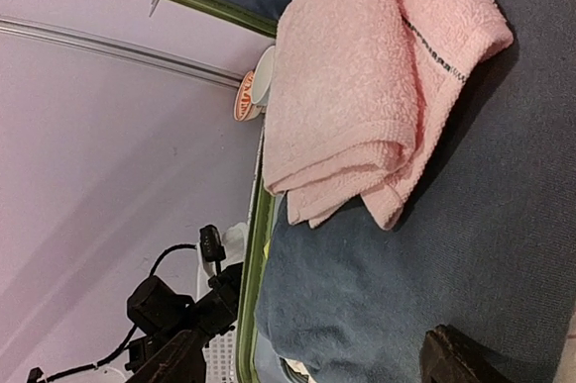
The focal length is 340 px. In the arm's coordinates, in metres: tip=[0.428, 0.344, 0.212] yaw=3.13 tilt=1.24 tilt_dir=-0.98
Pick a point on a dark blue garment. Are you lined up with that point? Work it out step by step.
Dark blue garment: at (483, 256)
Spot straight below the gripper: (399, 339)
Offset right in the image ≈ 0.039 m
Offset up in the image ≈ 0.022 m
Image right, in the arm's axes = (cos(yaw), sin(yaw)) = (cos(3.13), sin(3.13)) = (-1.000, 0.012)
Image up, in the arm's axes = (-sin(yaw), cos(yaw)) = (-0.012, -1.000)
Move = offset right × image right + offset up × image up = 0.039 × (-1.000, 0.012) + 0.022 × (-0.012, -1.000) = (-0.039, -0.022) m
Goal = tip + move = (0.428, 0.344) + (-0.039, -0.022) = (0.389, 0.322) m
Length of the move = √((-0.039)² + (-0.022)²) = 0.045 m
Lined up (within 0.02 m)? 0.045 ≥ 0.02, so no
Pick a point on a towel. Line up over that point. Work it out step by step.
Towel: at (387, 31)
Spot straight below the gripper: (399, 339)
Offset right in the image ≈ 0.037 m, after correcting for the viewing angle (in raw pixels, the point is left of the landing spot)
Offset up in the image ≈ 0.105 m
Image right, in the arm's axes = (cos(yaw), sin(yaw)) = (cos(3.13), sin(3.13)) = (-1.000, 0.012)
Image up, in the arm's axes = (-sin(yaw), cos(yaw)) = (-0.012, -1.000)
Move = offset right × image right + offset up × image up = 0.037 × (-1.000, 0.012) + 0.105 × (-0.012, -1.000) = (-0.038, -0.105) m
Goal = tip + move = (0.428, 0.344) + (-0.038, -0.105) = (0.390, 0.239) m
Length of the move = √((-0.038)² + (-0.105)²) = 0.112 m
Lined up before the move (within 0.02 m)? 0.112 ≥ 0.02, so no
